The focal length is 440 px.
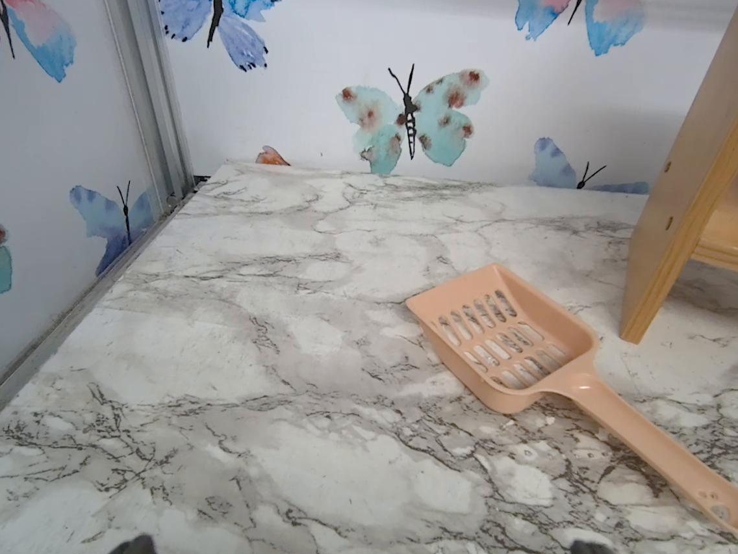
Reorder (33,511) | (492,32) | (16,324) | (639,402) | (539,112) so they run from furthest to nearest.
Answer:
(539,112) > (492,32) > (16,324) > (639,402) > (33,511)

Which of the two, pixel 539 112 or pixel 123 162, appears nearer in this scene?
pixel 123 162

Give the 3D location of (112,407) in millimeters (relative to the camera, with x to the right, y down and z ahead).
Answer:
(-148, 71, 242)

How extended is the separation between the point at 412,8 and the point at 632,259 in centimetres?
28.7

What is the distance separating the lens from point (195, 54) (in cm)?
45.8

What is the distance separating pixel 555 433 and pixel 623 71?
1.179ft

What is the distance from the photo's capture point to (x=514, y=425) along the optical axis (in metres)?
0.244

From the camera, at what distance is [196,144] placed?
0.507 metres

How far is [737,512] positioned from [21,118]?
490 mm

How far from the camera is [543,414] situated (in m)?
0.251

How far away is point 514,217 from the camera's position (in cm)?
43.0

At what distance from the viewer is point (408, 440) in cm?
23.4

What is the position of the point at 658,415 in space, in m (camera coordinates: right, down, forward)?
(0.168, 0.076, 0.254)

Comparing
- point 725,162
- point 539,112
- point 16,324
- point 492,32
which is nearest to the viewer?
point 725,162

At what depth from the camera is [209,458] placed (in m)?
0.221

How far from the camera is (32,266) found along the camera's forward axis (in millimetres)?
341

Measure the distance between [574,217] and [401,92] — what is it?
208 mm

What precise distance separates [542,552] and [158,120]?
1.597 feet

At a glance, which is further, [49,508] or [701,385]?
[701,385]

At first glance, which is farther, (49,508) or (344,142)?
(344,142)

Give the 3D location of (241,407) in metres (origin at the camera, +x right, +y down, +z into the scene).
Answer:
(-0.074, 0.071, 0.246)

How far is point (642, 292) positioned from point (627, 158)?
0.252m

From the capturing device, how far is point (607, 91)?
1.481ft
